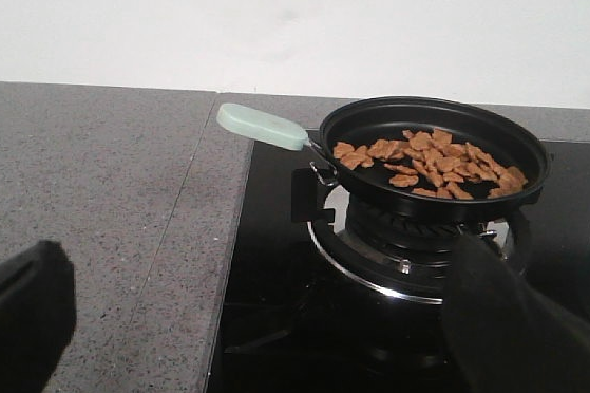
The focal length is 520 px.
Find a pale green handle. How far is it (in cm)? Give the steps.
Position in the image: (249, 123)
Endpoints: (217, 112), (308, 141)
Span in pixels = √((308 − 217)² + (141 − 112)²) = 96 px
Physical span ≈ 6.6 cm
Distance from the camera = focal length × physical span ÷ span in pixels = 520 × 6.6 ÷ 96 = 35.8 cm
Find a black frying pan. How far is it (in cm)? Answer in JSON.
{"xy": [360, 123], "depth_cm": 44.9}
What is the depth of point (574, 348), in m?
0.070
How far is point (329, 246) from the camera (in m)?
0.398
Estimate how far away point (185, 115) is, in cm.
61.9
